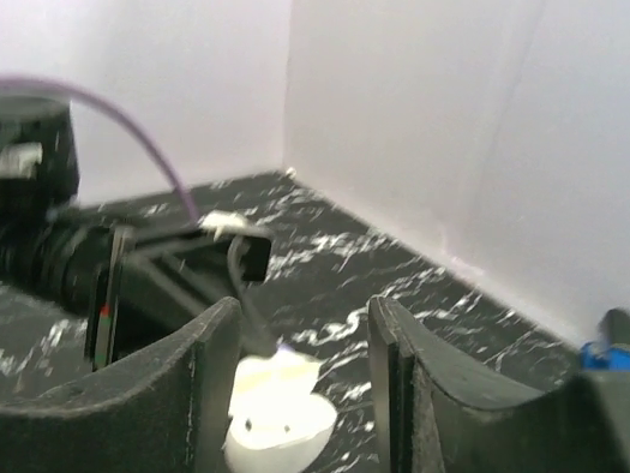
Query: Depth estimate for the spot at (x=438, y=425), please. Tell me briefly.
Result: Roughly 6.6 cm.
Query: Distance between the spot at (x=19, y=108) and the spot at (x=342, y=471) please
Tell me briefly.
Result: About 31.1 cm, straight-line.
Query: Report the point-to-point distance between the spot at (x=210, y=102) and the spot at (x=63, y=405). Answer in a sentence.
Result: They're about 75.0 cm apart.
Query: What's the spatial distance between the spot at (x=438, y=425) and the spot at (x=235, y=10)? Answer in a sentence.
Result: It comes to 76.3 cm.
